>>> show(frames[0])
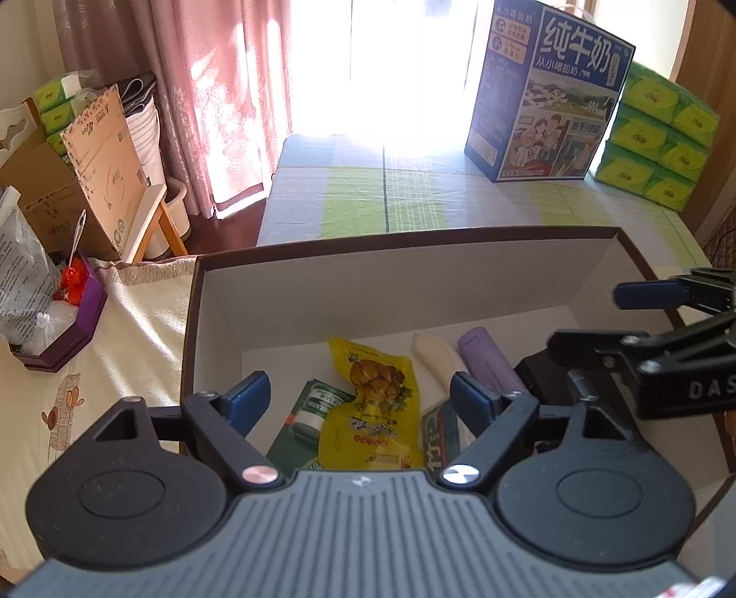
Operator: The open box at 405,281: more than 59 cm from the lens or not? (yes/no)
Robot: No.
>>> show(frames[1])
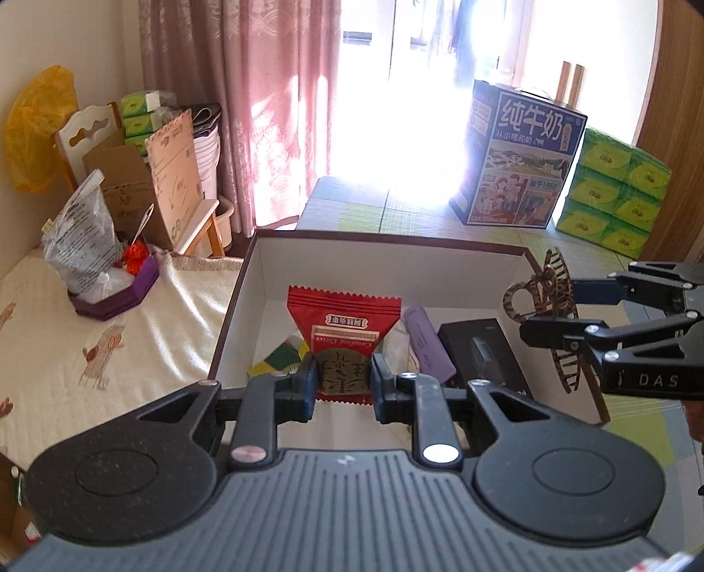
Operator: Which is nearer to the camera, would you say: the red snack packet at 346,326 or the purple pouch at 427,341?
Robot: red snack packet
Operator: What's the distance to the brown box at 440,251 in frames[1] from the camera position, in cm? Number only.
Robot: 37.6
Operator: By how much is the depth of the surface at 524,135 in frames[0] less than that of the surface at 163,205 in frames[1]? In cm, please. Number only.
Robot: 52.0
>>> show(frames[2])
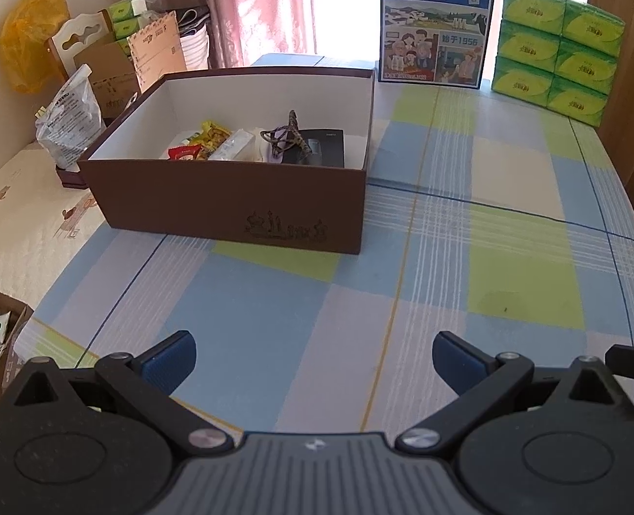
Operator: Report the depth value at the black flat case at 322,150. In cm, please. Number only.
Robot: 45.0
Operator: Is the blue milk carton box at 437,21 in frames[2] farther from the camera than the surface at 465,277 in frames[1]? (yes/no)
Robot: Yes.
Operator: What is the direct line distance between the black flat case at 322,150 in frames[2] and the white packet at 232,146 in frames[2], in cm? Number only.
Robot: 11.9
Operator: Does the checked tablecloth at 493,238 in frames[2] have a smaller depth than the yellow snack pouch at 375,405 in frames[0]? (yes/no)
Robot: No.
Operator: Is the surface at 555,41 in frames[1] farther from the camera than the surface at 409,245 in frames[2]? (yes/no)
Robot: Yes.
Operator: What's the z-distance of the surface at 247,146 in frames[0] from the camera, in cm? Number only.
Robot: 133.3
